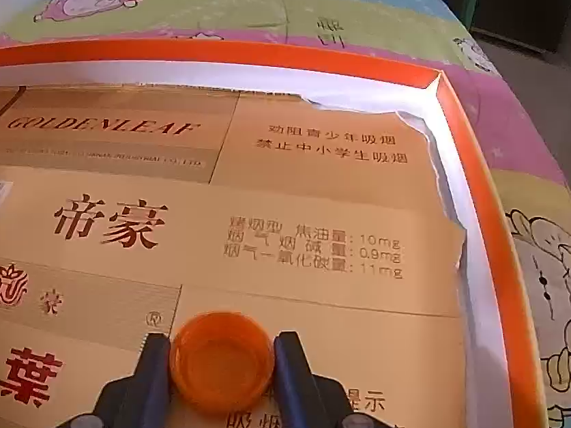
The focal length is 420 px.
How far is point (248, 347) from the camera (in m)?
0.118
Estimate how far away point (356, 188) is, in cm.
17.5
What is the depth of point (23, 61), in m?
0.234
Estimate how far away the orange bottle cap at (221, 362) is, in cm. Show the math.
Physical size ≈ 3.3 cm
Edge pixels: (221, 310), (221, 419)
Size in pixels = 419 - 310 = 109 px
Distance = focal length × physical size / size in pixels = 420 × 3.3 / 109 = 12.7 cm
